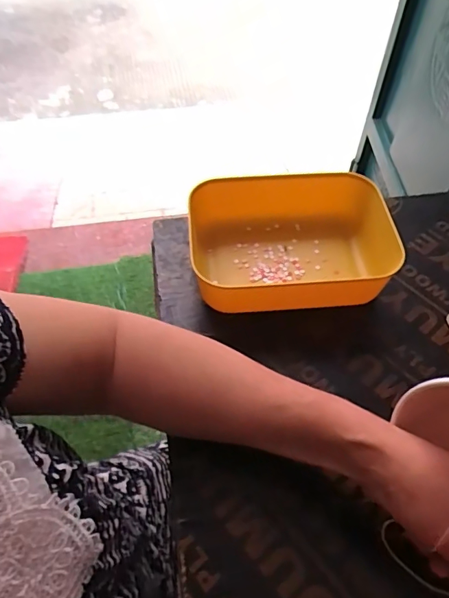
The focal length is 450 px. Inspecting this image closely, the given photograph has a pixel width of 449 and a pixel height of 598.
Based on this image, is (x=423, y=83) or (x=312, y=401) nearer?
(x=312, y=401)

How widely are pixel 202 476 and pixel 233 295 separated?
148mm

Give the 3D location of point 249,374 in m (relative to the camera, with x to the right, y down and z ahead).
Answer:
(0.018, 0.054, 0.322)

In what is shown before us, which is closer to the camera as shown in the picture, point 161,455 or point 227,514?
point 227,514

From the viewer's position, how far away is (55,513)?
0.803ft

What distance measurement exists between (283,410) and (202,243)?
0.244 meters

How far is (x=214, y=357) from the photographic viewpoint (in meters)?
0.330

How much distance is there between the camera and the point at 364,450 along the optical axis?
279 millimetres

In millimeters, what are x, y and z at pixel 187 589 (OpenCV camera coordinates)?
(-25, 195, 306)

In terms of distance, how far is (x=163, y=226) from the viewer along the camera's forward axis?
0.503m

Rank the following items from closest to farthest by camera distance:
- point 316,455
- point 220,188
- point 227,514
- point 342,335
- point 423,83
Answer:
point 316,455 < point 227,514 < point 342,335 < point 220,188 < point 423,83

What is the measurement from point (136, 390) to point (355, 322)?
0.710ft

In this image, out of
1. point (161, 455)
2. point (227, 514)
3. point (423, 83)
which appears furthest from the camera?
point (423, 83)

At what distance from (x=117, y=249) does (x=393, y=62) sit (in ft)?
3.287

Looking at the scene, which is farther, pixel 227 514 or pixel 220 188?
pixel 220 188

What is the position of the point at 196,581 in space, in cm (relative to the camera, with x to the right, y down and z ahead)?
(-1.9, 19.2, 30.8)

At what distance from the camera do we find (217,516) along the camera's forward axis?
331mm

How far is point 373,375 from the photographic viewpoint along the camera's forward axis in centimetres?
40.2

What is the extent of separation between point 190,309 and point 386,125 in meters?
1.036

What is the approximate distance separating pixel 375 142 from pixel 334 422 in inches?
48.00

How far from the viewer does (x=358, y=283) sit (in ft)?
1.294

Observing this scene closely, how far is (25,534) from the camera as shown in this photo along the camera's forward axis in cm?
22.7

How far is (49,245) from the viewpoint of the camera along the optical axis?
60.66 inches
